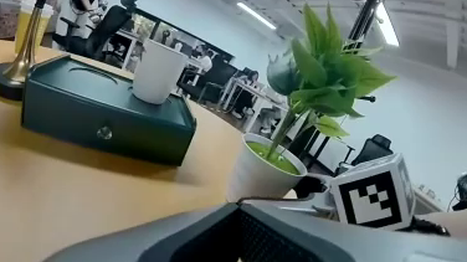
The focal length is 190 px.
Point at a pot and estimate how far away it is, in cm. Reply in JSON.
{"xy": [267, 169], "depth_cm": 22.4}
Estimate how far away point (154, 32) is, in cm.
455.1
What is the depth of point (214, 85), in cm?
241.2
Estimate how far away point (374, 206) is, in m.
0.142
